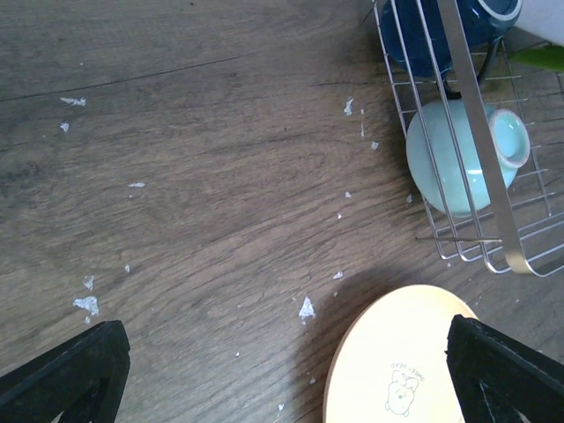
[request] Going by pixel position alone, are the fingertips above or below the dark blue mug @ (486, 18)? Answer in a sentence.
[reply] The fingertips appear below the dark blue mug @ (486, 18) in the photo.
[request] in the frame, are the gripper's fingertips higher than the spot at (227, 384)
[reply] Yes.
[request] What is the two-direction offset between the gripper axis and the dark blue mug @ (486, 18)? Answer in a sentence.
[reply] To center the dark blue mug @ (486, 18) on the tool axis, the gripper moves 6.2 inches to the right and 3.9 inches up.
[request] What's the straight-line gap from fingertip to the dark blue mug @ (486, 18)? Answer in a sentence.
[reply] From the end effector fingertips to the dark blue mug @ (486, 18) it is 11.9 inches.
